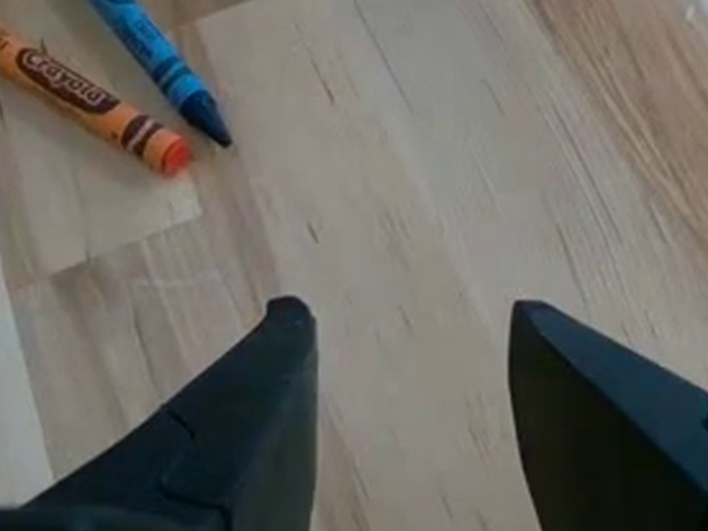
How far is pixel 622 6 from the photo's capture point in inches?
7.53

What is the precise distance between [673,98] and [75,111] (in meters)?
0.133

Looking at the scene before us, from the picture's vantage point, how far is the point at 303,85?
18.9 centimetres

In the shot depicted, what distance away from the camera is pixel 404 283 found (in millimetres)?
171

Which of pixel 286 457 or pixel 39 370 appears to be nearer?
pixel 286 457

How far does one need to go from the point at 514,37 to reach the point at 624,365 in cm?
12.2

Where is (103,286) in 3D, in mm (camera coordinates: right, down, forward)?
(-52, 4, 175)

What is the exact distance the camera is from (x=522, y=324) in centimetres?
10.1

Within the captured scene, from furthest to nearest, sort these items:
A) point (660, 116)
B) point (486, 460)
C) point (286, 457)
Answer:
point (660, 116) > point (486, 460) > point (286, 457)

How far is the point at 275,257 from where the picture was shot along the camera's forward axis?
17.4 centimetres

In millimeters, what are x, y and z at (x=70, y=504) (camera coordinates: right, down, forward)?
(-20, 16, 59)

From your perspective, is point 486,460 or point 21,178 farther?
point 21,178

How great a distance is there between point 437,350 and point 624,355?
78 mm

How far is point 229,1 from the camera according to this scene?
0.199m

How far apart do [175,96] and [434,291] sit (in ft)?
0.236

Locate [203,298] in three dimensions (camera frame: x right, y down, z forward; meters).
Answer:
(-0.031, 0.007, 0.172)

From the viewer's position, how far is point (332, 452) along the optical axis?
0.526 ft

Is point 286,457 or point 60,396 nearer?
point 286,457

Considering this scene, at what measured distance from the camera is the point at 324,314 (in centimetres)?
17.0

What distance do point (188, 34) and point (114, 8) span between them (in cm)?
1.8

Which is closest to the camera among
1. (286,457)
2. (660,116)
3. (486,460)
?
(286,457)

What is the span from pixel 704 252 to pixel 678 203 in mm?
11

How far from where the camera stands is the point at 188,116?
18.3 centimetres
